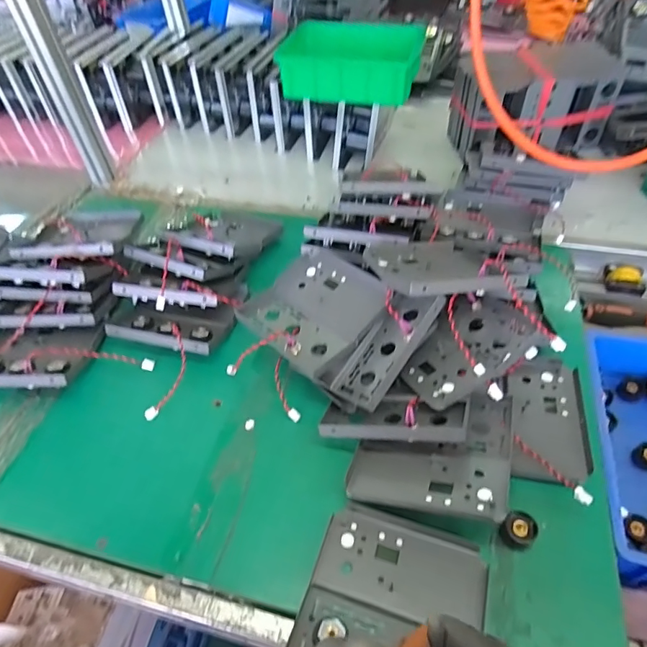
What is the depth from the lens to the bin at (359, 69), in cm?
82.9
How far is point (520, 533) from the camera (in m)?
0.434
